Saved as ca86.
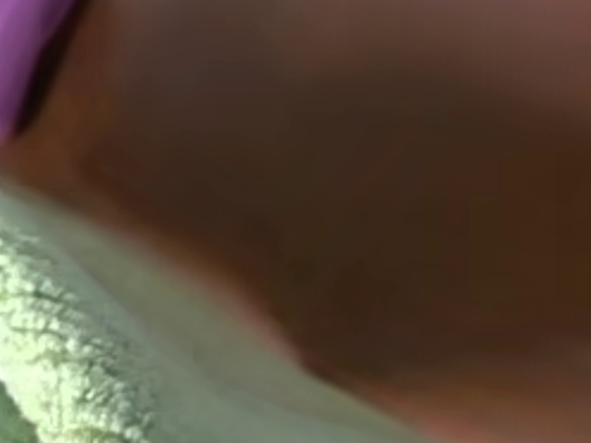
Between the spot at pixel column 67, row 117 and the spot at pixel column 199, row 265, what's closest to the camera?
The spot at pixel column 199, row 265.
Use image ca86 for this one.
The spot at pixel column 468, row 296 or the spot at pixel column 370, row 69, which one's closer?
The spot at pixel column 468, row 296.
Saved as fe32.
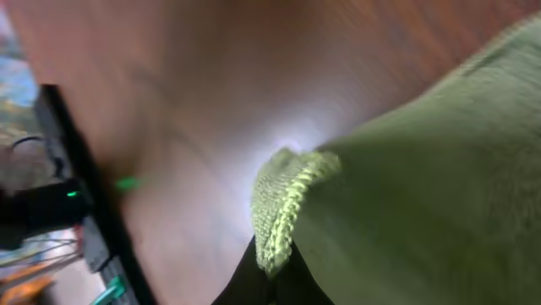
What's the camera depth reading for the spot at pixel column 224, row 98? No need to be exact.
265mm.
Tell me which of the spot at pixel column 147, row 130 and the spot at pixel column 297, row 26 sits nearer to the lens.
The spot at pixel column 297, row 26.
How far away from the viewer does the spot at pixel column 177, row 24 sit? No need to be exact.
291mm.
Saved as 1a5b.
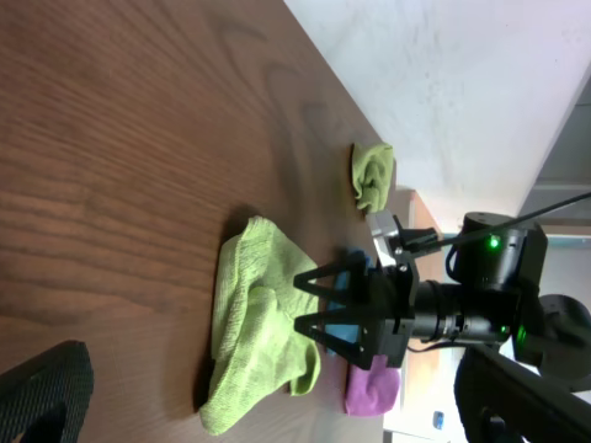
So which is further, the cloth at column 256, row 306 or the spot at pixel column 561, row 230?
The spot at pixel column 561, row 230.
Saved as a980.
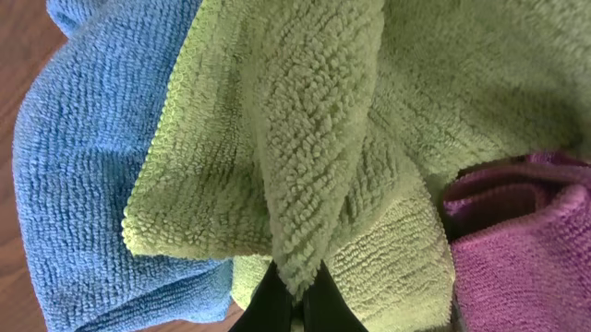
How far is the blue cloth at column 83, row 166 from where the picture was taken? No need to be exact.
109mm.
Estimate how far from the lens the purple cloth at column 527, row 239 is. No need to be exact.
103mm.
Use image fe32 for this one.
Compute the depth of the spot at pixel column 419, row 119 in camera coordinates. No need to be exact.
177mm.
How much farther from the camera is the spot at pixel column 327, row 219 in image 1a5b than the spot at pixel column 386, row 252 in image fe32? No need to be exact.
444mm.
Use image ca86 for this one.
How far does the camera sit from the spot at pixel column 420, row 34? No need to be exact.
372mm.
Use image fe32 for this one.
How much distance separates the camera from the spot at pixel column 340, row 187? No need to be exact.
208mm.
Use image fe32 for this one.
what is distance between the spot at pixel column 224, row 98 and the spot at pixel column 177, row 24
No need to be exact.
103mm.
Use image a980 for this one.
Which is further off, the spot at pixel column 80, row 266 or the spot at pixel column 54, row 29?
The spot at pixel column 54, row 29.
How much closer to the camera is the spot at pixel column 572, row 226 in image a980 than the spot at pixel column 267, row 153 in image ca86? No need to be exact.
288mm.
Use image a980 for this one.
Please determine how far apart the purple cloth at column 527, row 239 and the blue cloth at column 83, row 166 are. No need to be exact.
160mm.
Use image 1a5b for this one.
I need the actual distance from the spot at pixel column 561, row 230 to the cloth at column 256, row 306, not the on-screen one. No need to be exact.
2311mm.
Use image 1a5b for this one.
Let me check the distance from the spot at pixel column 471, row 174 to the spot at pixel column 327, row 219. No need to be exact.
771mm.
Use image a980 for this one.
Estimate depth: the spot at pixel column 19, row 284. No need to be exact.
217mm.
